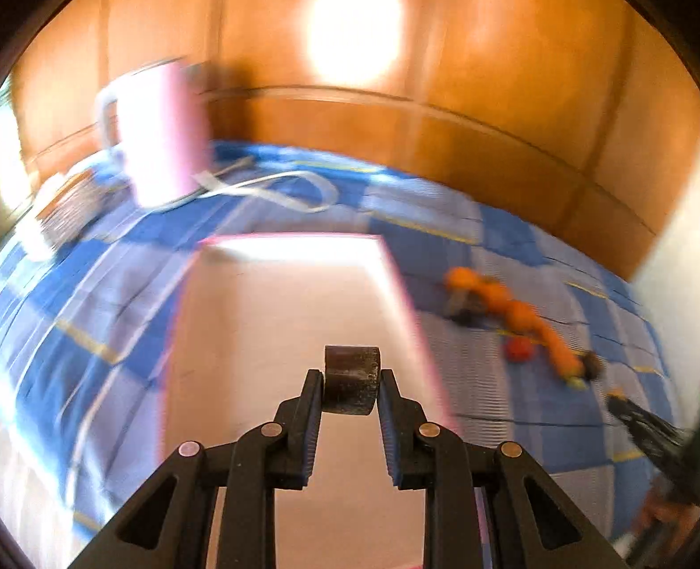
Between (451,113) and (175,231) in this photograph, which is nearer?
(175,231)

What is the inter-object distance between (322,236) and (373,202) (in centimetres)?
15.4

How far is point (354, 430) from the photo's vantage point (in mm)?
173

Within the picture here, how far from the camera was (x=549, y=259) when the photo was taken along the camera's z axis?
39.3cm

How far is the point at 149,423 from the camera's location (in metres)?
0.148

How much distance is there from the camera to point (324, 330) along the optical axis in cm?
23.2

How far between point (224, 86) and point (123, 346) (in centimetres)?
48.9

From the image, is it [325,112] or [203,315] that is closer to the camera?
[203,315]

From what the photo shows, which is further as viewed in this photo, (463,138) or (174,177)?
(463,138)

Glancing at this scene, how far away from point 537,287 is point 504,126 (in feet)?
0.954

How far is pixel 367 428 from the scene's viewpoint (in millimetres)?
175

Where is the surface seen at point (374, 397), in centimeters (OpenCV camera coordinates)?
(1.0, 4.7, 10.6)

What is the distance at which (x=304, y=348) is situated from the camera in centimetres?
21.6

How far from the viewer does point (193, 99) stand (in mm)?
287

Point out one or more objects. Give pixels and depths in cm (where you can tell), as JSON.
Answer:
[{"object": "pink kettle", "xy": [159, 133], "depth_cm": 27.3}, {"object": "white cord", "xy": [279, 191]}, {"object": "pink tray", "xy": [279, 316], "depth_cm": 23.5}]

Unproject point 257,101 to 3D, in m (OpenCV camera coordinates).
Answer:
(-0.171, -0.348, 0.410)

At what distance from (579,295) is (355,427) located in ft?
1.442

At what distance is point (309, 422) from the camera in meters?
0.080
